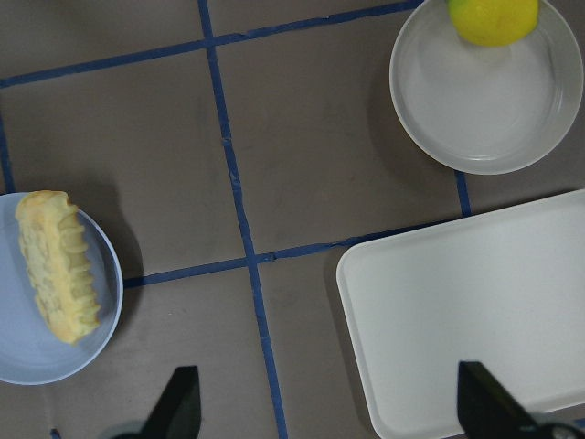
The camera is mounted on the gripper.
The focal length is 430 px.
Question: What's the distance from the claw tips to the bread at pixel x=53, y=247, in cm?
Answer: 33.8 cm

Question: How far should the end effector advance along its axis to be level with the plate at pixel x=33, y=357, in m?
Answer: 0.287 m

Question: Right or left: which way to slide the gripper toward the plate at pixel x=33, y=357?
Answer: left

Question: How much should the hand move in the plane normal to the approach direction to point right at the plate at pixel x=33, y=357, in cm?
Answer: 29.7 cm left; 12.4 cm down

